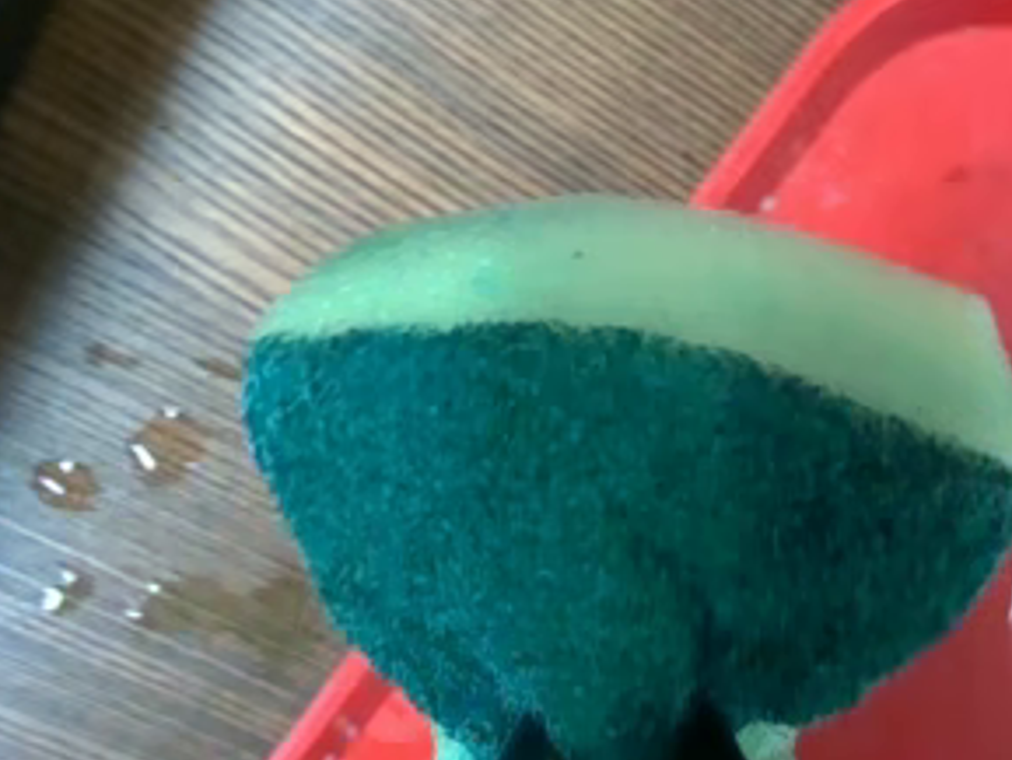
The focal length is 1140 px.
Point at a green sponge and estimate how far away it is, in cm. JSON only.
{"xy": [639, 429], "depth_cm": 8.5}
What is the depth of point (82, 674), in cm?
21.4
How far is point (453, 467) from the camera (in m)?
0.086
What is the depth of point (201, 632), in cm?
21.4
